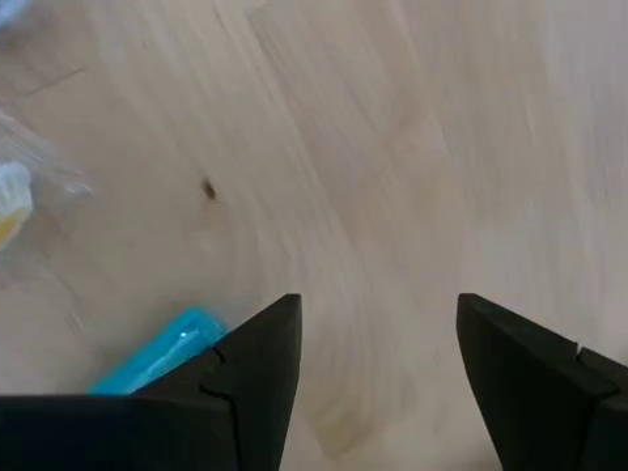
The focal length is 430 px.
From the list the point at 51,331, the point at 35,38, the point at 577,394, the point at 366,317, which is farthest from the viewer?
the point at 366,317

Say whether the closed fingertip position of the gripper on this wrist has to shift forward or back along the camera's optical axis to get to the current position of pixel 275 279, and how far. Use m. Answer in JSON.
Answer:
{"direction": "forward", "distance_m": 0.045}

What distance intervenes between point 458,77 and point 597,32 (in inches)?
2.46

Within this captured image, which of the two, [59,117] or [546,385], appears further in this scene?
[59,117]

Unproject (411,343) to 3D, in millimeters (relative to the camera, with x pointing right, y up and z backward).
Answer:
(42, -46, -177)

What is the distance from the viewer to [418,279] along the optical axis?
6.64 inches

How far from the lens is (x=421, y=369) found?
0.183 meters

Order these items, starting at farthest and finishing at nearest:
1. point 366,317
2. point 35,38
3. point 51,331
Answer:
point 366,317 > point 51,331 > point 35,38

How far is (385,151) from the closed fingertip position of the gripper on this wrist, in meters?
0.065

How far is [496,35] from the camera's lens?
0.147 m

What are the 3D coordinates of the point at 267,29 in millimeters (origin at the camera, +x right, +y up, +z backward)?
(-14, 62, -129)

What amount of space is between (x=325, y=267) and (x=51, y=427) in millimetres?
124

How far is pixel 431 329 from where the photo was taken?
0.583 ft

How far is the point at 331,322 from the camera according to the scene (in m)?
0.165

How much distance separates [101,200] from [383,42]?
0.103 m

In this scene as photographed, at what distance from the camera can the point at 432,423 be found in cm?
19.4

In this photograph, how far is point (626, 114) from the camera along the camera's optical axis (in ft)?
0.558

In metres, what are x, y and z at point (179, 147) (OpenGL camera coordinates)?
(-0.041, 0.027, -0.133)

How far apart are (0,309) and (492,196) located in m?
0.175

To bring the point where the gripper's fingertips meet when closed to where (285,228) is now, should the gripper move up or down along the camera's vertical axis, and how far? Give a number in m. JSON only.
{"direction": "up", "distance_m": 0.022}

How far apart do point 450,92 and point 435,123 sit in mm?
12

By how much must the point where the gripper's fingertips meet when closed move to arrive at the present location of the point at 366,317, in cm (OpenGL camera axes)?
(0.4, -1.3, -6.0)

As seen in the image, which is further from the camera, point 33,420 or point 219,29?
point 219,29

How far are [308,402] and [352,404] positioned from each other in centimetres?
2.0

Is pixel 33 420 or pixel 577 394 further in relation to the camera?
pixel 577 394

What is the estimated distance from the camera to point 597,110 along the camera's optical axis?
0.166 metres

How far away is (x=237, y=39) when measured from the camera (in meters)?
0.128
